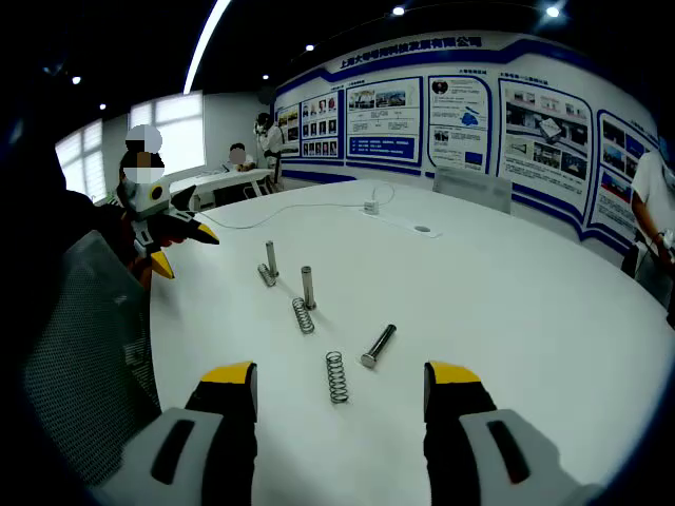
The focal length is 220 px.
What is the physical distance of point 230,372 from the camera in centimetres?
8.6

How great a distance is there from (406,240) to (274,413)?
417 mm

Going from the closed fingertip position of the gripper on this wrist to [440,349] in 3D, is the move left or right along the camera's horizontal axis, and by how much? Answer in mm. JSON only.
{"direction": "right", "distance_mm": 105}

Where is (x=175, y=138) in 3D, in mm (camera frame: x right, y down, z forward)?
(-3174, -2332, 2890)

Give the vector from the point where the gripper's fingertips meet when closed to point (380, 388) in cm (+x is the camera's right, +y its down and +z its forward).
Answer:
(3.1, 5.6, 5.3)

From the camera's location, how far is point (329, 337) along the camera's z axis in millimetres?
236

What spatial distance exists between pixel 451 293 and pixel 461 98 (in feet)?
7.149

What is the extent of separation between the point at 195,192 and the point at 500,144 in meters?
2.842

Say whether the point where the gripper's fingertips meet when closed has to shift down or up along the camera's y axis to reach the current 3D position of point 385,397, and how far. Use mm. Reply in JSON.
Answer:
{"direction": "down", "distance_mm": 61}

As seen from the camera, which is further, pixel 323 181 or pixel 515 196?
pixel 323 181

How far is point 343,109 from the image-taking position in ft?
8.553

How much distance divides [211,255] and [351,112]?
2.941 meters

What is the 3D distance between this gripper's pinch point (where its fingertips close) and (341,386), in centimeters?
7.8

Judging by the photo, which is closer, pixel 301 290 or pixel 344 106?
pixel 301 290

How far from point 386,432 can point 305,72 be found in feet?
14.667

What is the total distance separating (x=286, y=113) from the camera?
3.604 meters

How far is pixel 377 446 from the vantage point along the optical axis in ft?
0.419

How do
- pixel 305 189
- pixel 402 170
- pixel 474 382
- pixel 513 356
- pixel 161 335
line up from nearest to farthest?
pixel 474 382, pixel 513 356, pixel 161 335, pixel 305 189, pixel 402 170

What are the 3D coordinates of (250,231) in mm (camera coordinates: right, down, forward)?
(-230, -73, 526)

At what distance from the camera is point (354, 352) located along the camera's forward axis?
0.715 ft

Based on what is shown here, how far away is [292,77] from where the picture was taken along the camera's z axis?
312.3 centimetres

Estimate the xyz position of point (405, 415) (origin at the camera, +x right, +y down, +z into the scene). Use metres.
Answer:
(0.055, 0.133, 0.151)

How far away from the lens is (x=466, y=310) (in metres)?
0.268

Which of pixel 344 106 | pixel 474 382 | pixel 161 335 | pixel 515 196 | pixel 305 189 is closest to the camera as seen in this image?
pixel 474 382

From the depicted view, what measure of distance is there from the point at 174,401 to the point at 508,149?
2.324 metres

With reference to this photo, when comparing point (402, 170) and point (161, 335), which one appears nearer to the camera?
point (161, 335)

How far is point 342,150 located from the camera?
2.939 metres
